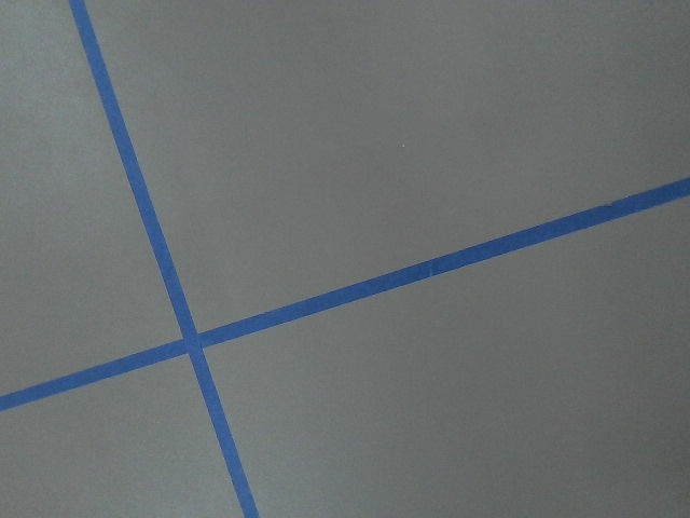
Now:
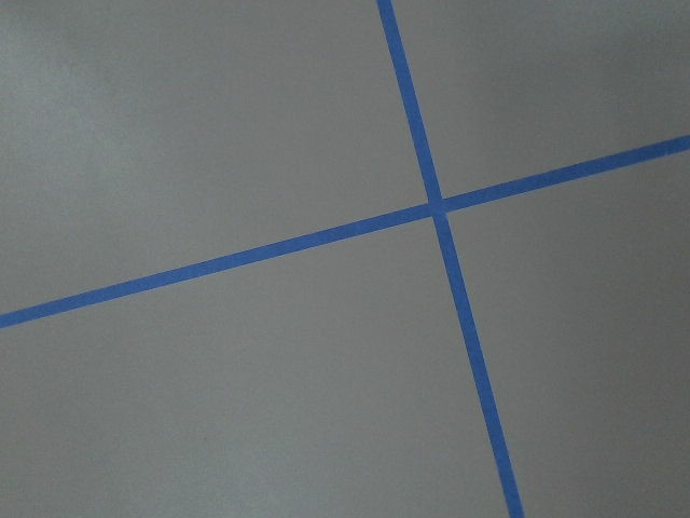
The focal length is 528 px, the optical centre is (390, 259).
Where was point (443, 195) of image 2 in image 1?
[198, 330]
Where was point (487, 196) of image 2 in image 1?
[246, 327]
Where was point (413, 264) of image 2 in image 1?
[177, 402]
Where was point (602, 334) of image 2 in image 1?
[376, 467]
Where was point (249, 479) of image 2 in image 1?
out of view
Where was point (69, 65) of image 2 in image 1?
out of view
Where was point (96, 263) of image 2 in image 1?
out of view
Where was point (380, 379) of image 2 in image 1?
out of view
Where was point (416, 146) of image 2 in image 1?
[168, 275]
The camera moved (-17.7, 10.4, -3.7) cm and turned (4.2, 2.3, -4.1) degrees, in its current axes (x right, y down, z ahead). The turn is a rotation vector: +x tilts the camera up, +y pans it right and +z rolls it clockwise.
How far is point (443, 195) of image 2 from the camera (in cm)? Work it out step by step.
In image 1: (198, 330)
Lens distortion: small
Corrected for the turn = (198, 330) rotated by (-4.2, -2.3, 4.1) degrees = (165, 356)
Disparity in x = 165 - 443 = -278 px
Pixels from centre = 165 - 390 = -225 px
Depth = (focal length * move right - pixels from centre * move ahead) / disparity = (528 * (-17.7) - (-225) * (-3.7)) / (-278) = (-9345.6 - 832.5) / (-278) = -10178.1 / (-278) = 36.6 cm
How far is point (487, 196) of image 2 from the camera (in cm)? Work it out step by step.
In image 1: (246, 327)
Lens distortion: small
Corrected for the turn = (246, 327) rotated by (-4.2, -2.3, 4.1) degrees = (215, 356)
Disparity in x = 215 - 487 = -272 px
Pixels from centre = 215 - 390 = -175 px
Depth = (focal length * move right - pixels from centre * move ahead) / disparity = (528 * (-17.7) - (-175) * (-3.7)) / (-272) = (-9345.6 - 647.5) / (-272) = -9993.1 / (-272) = 36.7 cm
